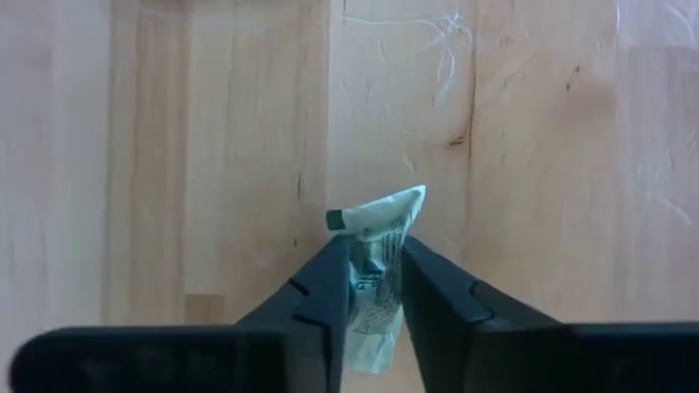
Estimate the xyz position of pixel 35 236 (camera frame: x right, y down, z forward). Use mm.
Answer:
(-93, 12, 106)

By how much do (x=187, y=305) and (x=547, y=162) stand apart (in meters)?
0.115

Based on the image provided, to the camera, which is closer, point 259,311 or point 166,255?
point 259,311

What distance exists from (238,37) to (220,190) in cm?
4.6

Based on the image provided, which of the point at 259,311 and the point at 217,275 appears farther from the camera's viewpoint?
the point at 217,275

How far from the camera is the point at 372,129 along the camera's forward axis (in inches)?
4.14

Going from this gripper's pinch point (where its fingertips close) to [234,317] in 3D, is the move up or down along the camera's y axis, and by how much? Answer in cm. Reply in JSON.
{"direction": "down", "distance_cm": 1.8}

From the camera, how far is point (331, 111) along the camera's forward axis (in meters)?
0.105

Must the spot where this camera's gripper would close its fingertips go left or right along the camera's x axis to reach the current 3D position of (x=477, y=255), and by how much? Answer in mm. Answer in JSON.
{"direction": "right", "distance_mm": 28}

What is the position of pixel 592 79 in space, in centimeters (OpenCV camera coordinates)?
(7.3, -3.4, 10.5)

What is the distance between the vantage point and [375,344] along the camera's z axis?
0.328ft

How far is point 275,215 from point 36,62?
0.279ft

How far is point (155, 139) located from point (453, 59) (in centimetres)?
9.1

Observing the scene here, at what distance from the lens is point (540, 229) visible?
0.105 meters

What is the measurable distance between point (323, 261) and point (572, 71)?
0.092 meters

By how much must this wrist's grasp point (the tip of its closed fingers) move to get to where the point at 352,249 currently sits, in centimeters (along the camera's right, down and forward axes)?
(-0.9, -0.4, -1.0)

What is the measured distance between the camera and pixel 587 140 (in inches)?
4.13

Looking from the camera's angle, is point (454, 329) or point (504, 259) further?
point (504, 259)

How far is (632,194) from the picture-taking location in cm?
10.5

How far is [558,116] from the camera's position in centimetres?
10.5

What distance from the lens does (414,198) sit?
0.101m

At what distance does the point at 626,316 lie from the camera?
0.105m

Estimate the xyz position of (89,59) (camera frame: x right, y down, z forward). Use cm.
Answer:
(-7.7, -4.0, 10.5)

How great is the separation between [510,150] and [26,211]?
5.71 inches

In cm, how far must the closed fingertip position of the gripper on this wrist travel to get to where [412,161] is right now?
3.0
